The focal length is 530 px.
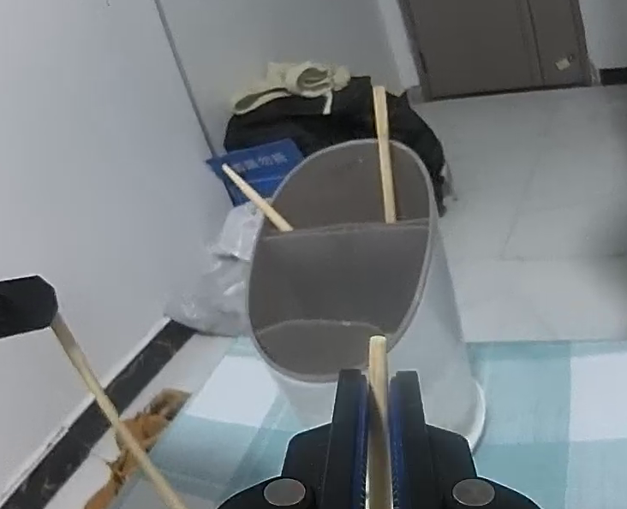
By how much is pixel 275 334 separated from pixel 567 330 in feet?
2.656

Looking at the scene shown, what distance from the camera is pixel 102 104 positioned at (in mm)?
1134

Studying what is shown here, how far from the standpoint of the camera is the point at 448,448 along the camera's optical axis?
0.090m

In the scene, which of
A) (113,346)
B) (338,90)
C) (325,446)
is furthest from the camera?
(338,90)

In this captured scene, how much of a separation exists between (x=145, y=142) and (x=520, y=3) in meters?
1.794

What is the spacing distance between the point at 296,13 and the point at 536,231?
1.167 metres

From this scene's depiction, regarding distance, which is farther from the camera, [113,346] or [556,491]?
[113,346]

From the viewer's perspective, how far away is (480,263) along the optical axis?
1204 mm

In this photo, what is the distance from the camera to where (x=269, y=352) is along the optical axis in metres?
0.272

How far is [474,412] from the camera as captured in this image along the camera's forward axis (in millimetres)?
296

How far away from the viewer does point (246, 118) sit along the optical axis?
4.586 ft

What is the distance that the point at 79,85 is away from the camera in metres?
1.074

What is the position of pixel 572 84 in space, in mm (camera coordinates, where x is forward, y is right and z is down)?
(2160, 1192, -804)

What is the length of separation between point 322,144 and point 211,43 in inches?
19.18

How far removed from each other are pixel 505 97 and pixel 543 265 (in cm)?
144.8

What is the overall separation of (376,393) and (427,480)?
0.039m

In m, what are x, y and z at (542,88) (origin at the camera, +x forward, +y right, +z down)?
(2.260, 1.077, -0.800)

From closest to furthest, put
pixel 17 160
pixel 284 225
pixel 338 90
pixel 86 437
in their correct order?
pixel 284 225 < pixel 17 160 < pixel 86 437 < pixel 338 90

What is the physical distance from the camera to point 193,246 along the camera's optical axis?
1.380 m

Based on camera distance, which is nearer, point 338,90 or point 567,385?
point 567,385

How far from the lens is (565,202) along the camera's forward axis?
4.277ft

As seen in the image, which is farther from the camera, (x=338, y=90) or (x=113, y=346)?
(x=338, y=90)

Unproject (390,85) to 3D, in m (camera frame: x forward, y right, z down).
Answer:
(2.431, 0.357, -0.812)
